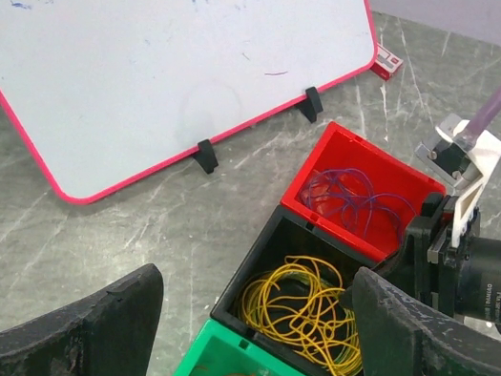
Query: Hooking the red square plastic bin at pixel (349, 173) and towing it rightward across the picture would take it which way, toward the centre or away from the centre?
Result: away from the centre
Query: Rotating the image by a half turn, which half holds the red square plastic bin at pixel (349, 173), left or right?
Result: left
